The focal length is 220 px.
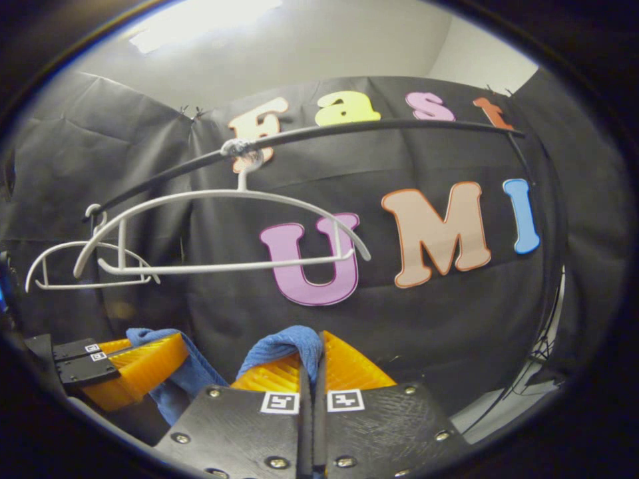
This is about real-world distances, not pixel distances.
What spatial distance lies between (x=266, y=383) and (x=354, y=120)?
0.848 m

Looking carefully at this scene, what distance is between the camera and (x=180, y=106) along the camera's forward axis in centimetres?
75.1

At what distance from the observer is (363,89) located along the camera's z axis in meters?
0.709

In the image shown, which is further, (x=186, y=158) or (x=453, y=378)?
(x=186, y=158)

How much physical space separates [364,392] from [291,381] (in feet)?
0.117

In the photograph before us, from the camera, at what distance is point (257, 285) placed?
25.34 inches

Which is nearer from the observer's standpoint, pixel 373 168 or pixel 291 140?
pixel 291 140

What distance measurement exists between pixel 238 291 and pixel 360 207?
487mm

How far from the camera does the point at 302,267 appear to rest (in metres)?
0.659

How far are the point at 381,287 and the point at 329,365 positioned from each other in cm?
54.0

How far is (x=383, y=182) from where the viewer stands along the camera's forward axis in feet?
1.961

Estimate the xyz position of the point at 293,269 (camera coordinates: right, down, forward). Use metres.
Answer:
(-0.079, 0.104, 0.650)

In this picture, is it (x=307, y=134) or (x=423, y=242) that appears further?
(x=423, y=242)

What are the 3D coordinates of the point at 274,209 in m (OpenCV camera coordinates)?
(-0.143, -0.110, 0.665)

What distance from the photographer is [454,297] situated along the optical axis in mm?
547

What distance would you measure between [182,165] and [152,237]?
1.429 ft

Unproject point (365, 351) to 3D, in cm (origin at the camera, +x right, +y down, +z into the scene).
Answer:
(14.6, 39.4, 56.9)

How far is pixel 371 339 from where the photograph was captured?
574 mm

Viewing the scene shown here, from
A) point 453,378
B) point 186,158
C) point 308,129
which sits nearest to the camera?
point 308,129

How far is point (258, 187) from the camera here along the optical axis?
26.56 inches

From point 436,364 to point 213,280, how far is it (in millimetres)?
825

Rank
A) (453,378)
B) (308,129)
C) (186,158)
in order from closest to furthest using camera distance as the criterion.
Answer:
(308,129)
(453,378)
(186,158)

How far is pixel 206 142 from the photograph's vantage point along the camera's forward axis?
761mm
